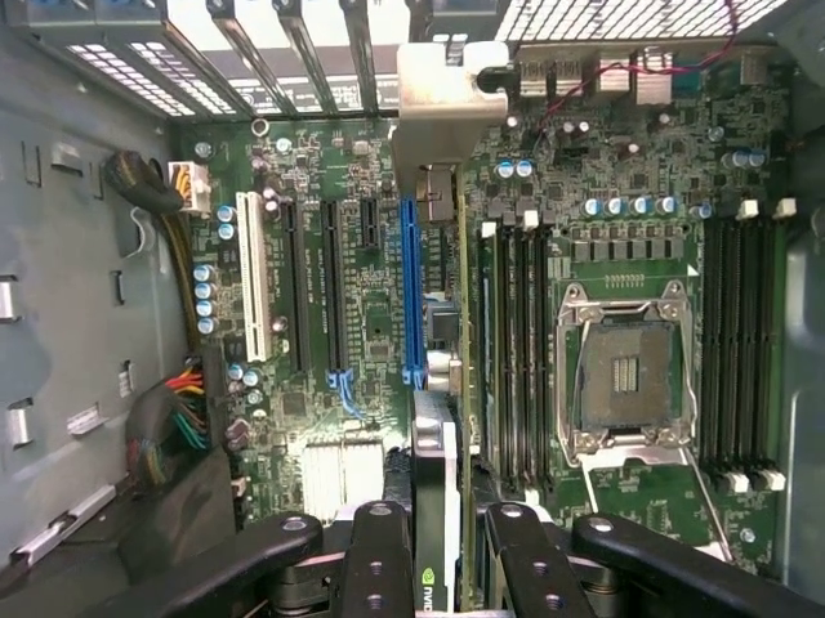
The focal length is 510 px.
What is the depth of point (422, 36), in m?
0.171
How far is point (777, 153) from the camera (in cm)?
27.0
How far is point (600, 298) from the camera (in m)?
0.276
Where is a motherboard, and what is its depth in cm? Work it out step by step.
Pixel: (625, 346)
Edge pixels: (203, 336), (782, 317)
Size in pixels = √((782 - 203)² + (336 - 317)²) = 579 px
Actual size ≈ 31.7 cm
Depth = focal length × actual size / size in pixels = 510 × 31.7 / 579 = 27.9 cm
